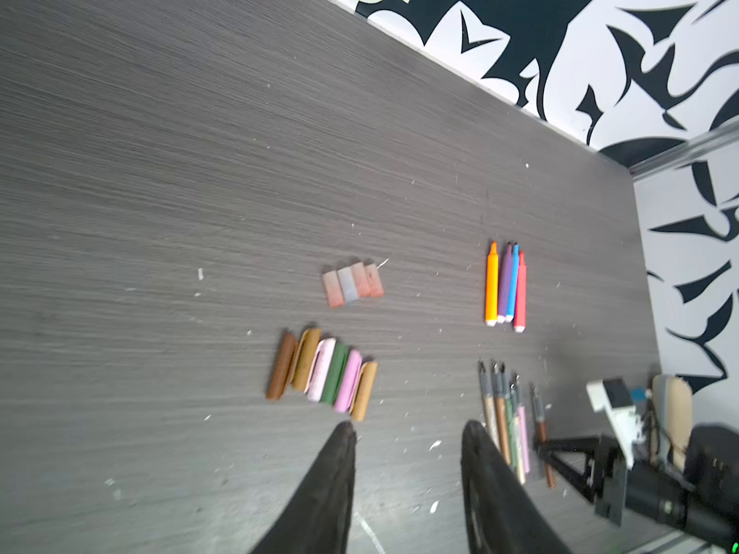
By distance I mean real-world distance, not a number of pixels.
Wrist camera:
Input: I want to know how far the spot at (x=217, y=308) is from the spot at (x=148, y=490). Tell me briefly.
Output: I get 14.0cm.
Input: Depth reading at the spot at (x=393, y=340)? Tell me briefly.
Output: That's 37.7cm.
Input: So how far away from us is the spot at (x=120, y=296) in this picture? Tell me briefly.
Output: Looks like 28.9cm.
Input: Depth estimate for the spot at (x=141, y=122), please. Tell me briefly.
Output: The spot at (x=141, y=122) sits about 31.7cm away.
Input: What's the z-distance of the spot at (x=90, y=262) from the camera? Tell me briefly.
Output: That's 28.6cm.
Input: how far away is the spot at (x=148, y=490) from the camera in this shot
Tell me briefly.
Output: Depth: 27.6cm.
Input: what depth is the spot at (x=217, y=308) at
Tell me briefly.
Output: Around 31.4cm.
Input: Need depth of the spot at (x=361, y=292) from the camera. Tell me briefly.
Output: 35.8cm.
